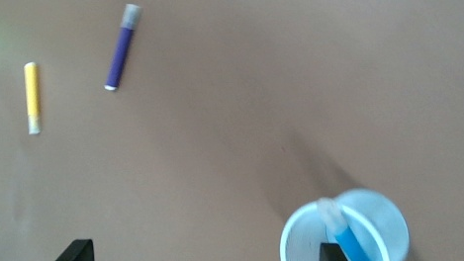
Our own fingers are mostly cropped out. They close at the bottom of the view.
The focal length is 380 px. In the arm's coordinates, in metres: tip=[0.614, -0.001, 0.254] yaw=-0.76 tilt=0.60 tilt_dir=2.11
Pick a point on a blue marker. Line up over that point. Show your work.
Blue marker: pixel (328, 210)
Spot straight below the gripper: (365, 178)
Gap right in the image ≈ -0.001 m
Gap up in the image ≈ -0.011 m
Image right, in the arm's axes = (cos(yaw), sin(yaw)) = (cos(-0.76), sin(-0.76)) = (0.725, -0.689)
Image up, in the arm's axes = (-sin(yaw), cos(yaw)) = (0.689, 0.725)
Move = gap right · image right + gap up · image up = -0.001 · (0.725, -0.689) + (-0.011) · (0.689, 0.725) = (-0.008, -0.007) m
Goal = tip + move = (0.614, -0.001) + (-0.008, -0.007) = (0.606, -0.008) m
Distance to move = √((-0.008)² + (-0.007)²) = 0.011 m
Already lined up (within 0.02 m)? 0.011 < 0.02, so yes
